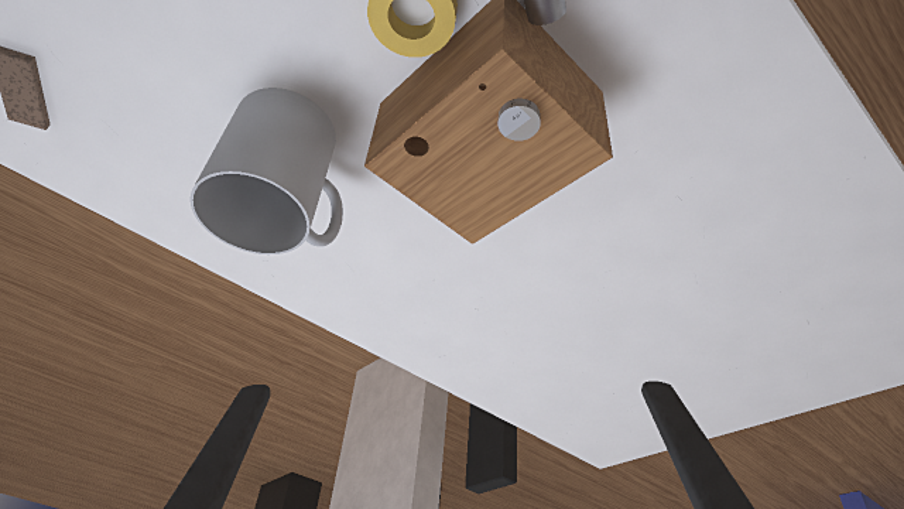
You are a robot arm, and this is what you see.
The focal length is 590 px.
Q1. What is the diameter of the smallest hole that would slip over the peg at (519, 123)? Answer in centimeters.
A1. 2.7 centimetres.

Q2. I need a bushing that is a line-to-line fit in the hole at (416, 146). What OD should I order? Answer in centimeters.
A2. 1.7 centimetres.

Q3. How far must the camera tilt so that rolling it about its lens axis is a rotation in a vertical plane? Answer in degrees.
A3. 41 deg.

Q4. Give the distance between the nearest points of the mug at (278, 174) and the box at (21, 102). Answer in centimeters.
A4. 15.4 centimetres.

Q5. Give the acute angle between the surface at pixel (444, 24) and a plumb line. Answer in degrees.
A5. 90 deg.

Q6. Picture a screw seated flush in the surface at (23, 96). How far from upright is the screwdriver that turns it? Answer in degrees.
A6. 0 deg.

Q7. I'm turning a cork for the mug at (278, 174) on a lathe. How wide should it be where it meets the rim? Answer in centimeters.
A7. 8.3 centimetres.

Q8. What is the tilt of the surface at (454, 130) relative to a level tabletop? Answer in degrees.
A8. 0 deg.

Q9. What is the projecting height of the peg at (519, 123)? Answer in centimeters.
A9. 0.8 centimetres.

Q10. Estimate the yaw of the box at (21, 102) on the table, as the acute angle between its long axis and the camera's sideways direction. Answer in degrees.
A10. 71 deg.

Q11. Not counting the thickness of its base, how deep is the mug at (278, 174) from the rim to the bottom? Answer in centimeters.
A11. 9.6 centimetres.

